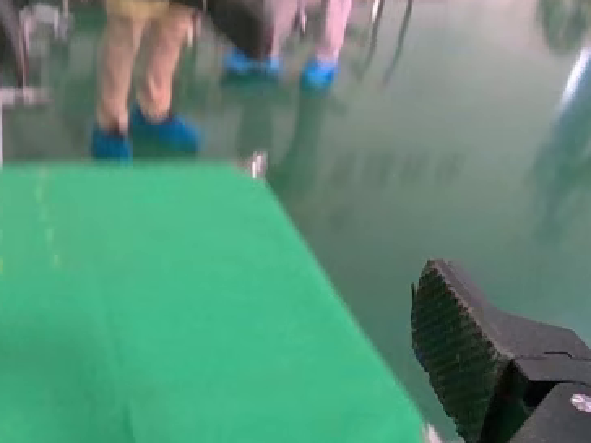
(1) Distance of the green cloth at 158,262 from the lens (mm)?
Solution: 1021 millimetres.
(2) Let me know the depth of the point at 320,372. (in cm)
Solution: 89.6 centimetres.
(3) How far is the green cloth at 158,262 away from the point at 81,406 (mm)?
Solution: 287 millimetres.
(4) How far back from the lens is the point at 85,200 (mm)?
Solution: 1124 millimetres.
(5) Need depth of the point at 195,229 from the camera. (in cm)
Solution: 109.9 centimetres.
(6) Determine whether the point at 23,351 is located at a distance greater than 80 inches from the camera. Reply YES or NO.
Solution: NO.
